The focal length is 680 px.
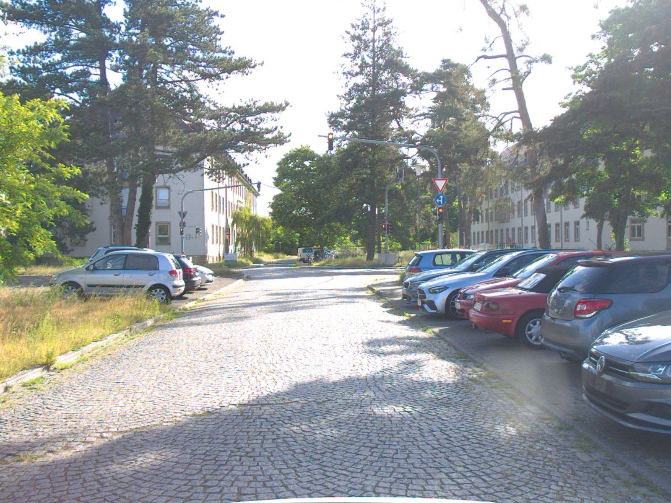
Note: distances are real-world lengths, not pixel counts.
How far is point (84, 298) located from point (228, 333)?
6.96m

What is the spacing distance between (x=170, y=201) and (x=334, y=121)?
61.3ft

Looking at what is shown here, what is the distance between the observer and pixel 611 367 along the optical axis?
572cm

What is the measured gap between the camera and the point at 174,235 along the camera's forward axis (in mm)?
68032

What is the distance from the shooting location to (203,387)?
24.9 feet

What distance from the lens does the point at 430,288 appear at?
15483 millimetres

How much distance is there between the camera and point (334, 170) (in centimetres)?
7634

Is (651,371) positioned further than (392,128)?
No

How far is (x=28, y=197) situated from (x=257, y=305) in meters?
6.90

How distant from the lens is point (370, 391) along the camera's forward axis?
7.44 metres

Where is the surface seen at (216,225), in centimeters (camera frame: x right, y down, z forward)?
(-1331, -281, 7569)

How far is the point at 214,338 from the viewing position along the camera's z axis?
11.8m

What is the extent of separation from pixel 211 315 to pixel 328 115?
5103 centimetres

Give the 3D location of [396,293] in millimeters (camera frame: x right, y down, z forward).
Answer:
(2070, 1343, 22945)

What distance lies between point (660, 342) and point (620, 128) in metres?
16.5

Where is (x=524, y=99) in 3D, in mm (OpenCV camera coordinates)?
(10826, -8283, 38707)

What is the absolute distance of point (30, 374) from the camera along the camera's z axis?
8.74 m

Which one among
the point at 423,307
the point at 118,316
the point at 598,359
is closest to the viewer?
the point at 598,359

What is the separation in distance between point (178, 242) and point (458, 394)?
207 feet

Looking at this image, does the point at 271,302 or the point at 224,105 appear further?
the point at 224,105

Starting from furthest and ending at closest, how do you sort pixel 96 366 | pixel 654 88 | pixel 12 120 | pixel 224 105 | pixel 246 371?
pixel 224 105
pixel 654 88
pixel 12 120
pixel 96 366
pixel 246 371

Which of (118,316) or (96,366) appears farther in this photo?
(118,316)

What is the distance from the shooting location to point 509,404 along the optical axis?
7115mm
